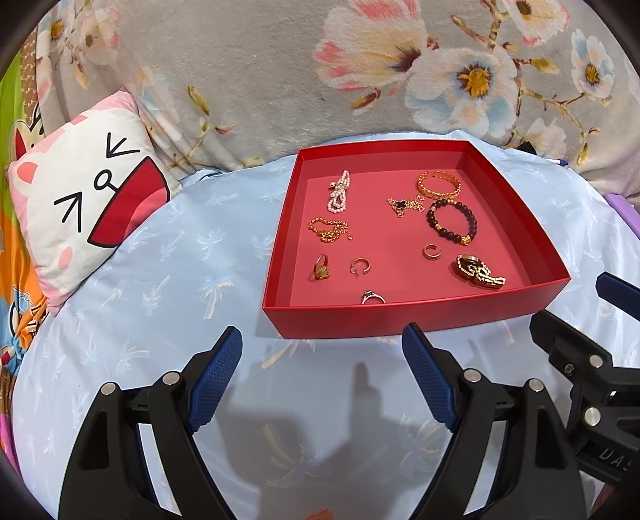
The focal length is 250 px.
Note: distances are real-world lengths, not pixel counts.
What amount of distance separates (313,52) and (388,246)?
0.311 meters

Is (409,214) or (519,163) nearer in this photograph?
(409,214)

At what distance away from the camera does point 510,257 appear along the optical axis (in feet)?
0.642

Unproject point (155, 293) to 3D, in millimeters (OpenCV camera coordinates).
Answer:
(-191, 40, 238)

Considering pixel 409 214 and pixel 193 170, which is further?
pixel 193 170

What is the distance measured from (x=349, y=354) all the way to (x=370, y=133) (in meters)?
0.373

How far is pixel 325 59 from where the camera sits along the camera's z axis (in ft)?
0.924

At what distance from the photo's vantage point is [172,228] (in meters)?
0.323

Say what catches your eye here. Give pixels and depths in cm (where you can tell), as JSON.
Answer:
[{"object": "clover necklace", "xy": [402, 205]}, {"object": "gold cuff", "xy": [439, 186], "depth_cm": 28.3}, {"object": "pearl bracelet", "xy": [339, 192]}, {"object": "black bead bracelet", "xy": [452, 219]}, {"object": "gold chain", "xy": [328, 230]}, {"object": "gold watch", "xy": [478, 272], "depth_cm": 18.1}]

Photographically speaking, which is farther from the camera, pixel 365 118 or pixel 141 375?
pixel 365 118

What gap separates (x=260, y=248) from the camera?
26.3cm

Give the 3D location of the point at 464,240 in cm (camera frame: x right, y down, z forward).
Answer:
(14.4, -1.9, 21.5)

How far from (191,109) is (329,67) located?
0.258m

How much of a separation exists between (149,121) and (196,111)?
0.471 ft

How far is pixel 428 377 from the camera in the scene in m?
0.078

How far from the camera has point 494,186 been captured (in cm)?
22.8

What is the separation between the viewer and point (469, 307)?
14.0 cm

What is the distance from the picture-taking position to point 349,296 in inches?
7.99
